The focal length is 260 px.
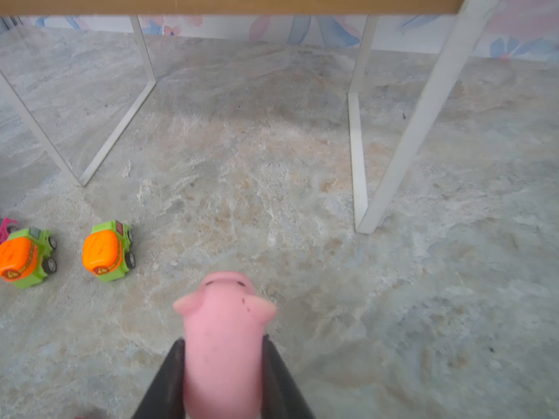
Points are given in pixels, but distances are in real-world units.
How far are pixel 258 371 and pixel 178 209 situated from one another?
0.189 metres

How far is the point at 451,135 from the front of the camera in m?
0.333

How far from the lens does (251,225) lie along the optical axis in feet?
0.792

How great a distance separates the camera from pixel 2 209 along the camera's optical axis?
22.1 cm

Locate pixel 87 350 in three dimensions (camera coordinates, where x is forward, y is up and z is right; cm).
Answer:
(16.6, -9.5, -13.6)

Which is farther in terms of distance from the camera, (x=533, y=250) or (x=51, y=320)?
(x=533, y=250)

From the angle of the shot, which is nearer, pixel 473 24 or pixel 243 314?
pixel 243 314

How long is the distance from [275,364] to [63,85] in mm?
495

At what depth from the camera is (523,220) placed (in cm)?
27.1

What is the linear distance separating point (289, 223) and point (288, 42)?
0.357 metres

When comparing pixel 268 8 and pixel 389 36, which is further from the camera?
pixel 389 36

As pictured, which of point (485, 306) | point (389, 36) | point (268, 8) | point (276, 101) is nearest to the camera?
point (268, 8)

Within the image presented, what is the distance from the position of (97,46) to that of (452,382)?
2.111 ft

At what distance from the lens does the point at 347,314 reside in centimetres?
20.6

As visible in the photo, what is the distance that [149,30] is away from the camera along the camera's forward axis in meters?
0.489

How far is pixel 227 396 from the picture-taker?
77mm

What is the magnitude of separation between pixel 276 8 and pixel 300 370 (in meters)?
0.195

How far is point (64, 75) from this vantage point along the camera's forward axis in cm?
37.2

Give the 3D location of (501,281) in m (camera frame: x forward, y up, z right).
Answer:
(0.235, -0.049, 0.157)

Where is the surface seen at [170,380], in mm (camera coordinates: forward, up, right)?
(69, -44, -30)

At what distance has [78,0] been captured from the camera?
0.120m

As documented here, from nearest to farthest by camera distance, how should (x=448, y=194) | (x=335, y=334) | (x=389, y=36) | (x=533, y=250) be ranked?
(x=335, y=334), (x=533, y=250), (x=448, y=194), (x=389, y=36)

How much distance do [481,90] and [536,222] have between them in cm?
19.2
